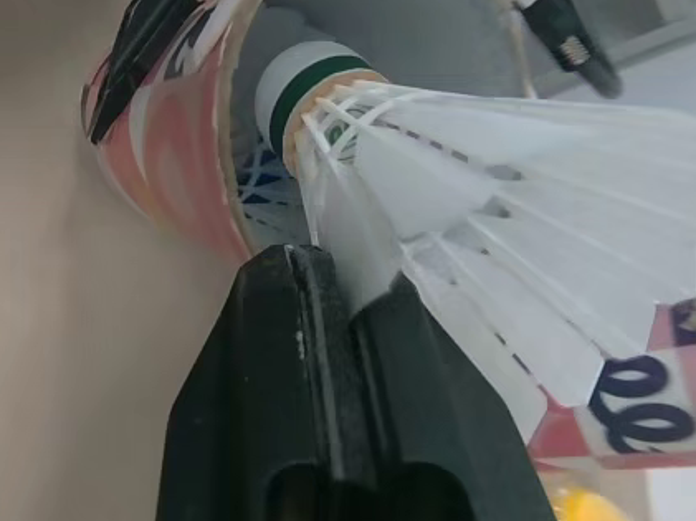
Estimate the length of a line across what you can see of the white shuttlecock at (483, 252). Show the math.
Physical size ~ 5.5 cm
Edge pixels: (306, 216), (693, 295)
Apparent size = sqrt((693 - 306)**2 + (295 - 216)**2) = 395 px
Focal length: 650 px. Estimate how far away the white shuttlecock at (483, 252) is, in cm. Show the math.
Depth = focal length * physical size / apparent size = 650 * 5.5 / 395 = 9.1 cm
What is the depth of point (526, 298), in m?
0.10
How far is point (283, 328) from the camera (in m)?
0.07
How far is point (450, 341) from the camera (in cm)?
7.0
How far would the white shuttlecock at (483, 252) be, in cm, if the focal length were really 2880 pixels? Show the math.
Depth = focal length * physical size / apparent size = 2880 * 5.5 / 395 = 40.1 cm
